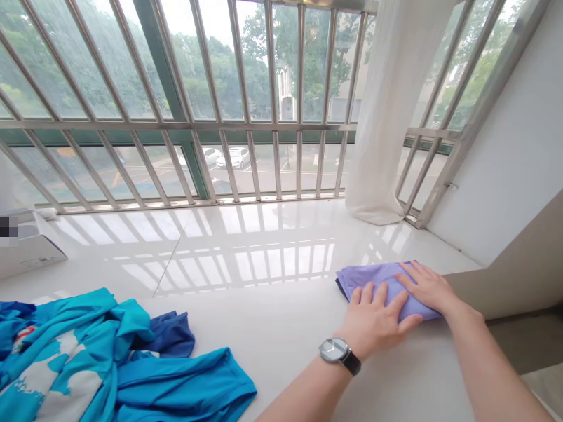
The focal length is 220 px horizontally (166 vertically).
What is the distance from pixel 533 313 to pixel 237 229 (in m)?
1.61

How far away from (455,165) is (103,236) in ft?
5.21

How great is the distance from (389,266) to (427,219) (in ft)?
1.50

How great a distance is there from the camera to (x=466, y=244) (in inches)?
25.40

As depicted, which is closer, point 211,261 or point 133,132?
point 133,132

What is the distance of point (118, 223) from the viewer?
1.15 metres

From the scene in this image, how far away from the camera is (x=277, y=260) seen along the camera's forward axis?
4.789 feet

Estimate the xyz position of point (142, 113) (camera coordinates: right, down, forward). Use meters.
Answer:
(-0.493, -0.459, 0.891)

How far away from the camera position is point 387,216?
2.781ft

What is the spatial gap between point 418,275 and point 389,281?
6.4 centimetres

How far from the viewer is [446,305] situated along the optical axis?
0.32 metres

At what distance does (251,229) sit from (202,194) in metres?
0.34

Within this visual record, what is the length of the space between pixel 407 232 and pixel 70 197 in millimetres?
1427

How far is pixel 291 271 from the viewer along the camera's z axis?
1538 millimetres

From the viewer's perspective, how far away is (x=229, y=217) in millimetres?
1172

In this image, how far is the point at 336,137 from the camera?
100.9 cm

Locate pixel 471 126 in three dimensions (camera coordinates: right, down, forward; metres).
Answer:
(0.534, -0.313, 0.584)

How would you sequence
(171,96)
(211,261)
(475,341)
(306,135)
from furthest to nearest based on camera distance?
(211,261) > (306,135) > (171,96) > (475,341)

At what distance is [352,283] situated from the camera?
0.42m

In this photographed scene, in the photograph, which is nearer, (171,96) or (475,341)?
(475,341)

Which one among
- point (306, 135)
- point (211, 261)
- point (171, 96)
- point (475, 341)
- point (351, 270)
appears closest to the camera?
point (475, 341)

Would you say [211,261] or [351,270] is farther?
[211,261]

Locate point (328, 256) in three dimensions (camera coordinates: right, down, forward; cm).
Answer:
(32.3, 41.6, 142.8)
